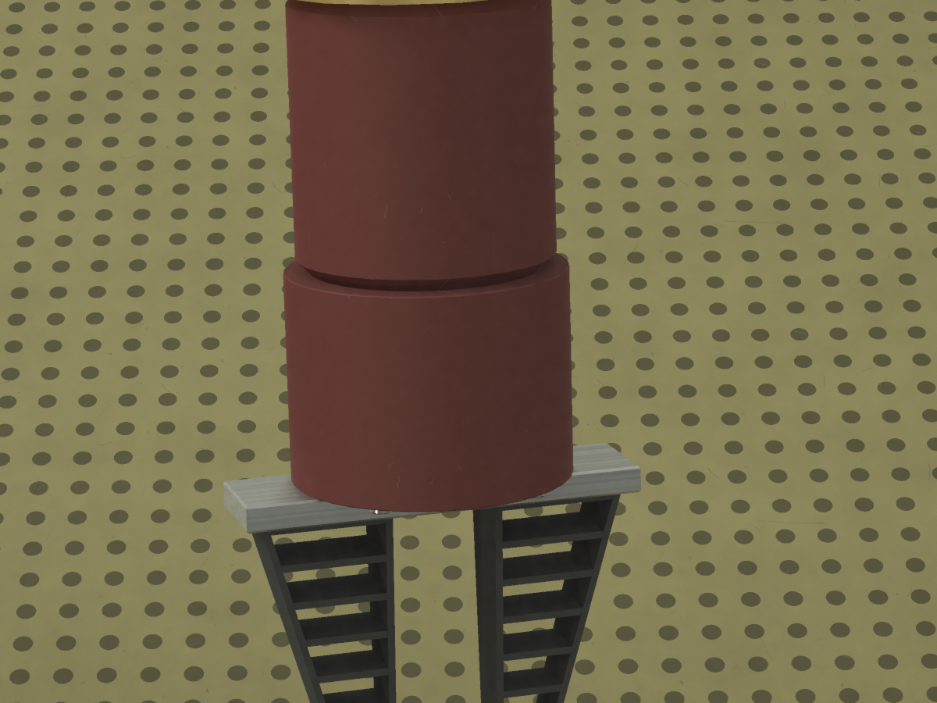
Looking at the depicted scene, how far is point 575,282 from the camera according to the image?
250.9 centimetres

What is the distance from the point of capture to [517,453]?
69.0cm

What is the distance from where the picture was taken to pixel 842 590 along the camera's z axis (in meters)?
2.280

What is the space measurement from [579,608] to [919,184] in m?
1.904

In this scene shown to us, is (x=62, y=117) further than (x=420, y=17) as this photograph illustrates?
Yes

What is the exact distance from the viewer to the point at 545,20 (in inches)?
26.95

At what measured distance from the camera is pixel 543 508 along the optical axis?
7.665ft

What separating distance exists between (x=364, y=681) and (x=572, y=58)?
69.1 centimetres

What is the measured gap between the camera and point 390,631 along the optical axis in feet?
2.339

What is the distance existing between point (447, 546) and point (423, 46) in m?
1.656

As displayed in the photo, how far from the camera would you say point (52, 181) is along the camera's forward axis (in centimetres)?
259.4

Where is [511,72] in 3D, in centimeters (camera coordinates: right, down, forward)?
(0.9, -5.8, 67.5)

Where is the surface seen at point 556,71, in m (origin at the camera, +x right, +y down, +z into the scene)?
(0.072, -0.230, 2.694)

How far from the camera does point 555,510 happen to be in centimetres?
233.5

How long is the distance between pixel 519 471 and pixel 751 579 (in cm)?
161.3

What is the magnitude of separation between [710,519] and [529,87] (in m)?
1.666

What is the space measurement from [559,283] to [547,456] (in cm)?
3.7

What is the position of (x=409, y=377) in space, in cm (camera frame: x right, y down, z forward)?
(-1.2, 0.5, 68.0)

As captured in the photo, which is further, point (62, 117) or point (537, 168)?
point (62, 117)

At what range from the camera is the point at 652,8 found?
2.754 metres
